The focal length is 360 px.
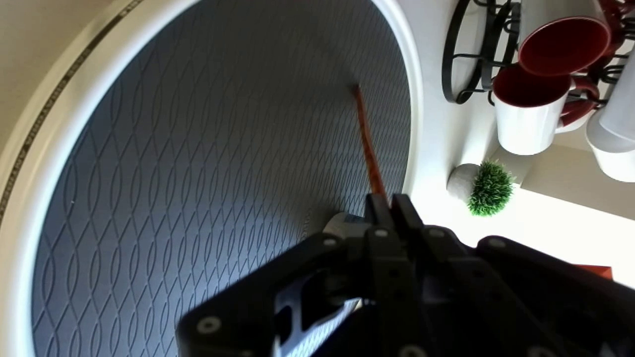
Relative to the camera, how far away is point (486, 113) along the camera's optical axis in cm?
82.2

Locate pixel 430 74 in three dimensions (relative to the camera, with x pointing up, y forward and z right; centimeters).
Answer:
(14.7, 50.6, 15.3)

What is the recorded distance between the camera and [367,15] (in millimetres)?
315

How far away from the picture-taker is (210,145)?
227mm

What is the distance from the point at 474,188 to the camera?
720 mm

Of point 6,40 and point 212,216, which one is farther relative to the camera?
point 212,216

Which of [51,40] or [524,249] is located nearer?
[524,249]

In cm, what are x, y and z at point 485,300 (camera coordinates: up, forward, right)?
(-2.9, 8.7, 4.0)

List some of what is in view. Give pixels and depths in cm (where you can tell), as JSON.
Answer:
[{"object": "packet", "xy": [366, 141]}, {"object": "small plant", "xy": [489, 189], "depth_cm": 71.5}, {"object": "black rack", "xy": [489, 55], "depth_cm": 52.3}]

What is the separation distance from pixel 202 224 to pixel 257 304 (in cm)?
16.4

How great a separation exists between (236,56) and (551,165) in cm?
104.4

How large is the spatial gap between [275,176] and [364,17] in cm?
15.7

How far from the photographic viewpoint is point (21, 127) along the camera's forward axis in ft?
0.510

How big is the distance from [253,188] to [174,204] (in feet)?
0.211

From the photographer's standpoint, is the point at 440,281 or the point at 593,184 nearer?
the point at 440,281

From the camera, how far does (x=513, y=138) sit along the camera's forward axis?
0.528 meters

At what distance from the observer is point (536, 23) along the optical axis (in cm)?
40.6

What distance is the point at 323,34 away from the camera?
279 mm
